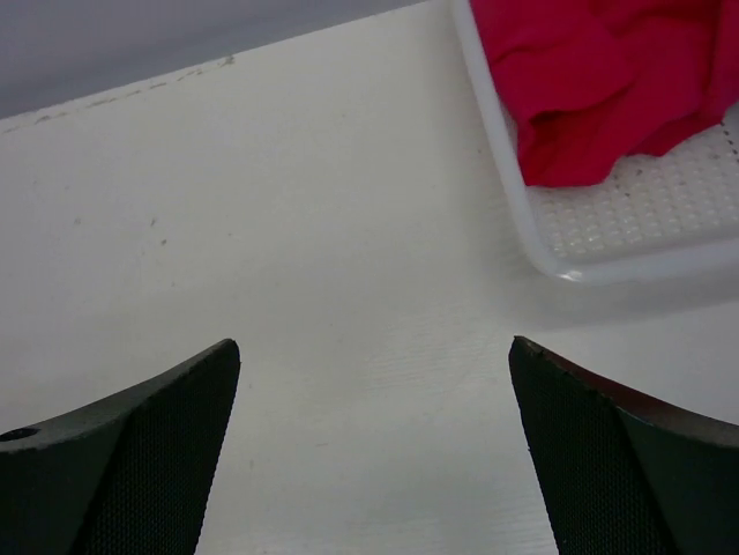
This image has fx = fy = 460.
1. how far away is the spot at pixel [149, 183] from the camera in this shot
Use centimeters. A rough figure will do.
47 cm
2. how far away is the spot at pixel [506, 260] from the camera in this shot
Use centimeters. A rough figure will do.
39 cm
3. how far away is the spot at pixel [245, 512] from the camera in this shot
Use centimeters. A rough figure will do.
37 cm
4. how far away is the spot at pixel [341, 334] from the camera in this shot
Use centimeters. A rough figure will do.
40 cm
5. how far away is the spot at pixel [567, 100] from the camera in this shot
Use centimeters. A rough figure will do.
37 cm
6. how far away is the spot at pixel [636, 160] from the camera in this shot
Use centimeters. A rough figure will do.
40 cm
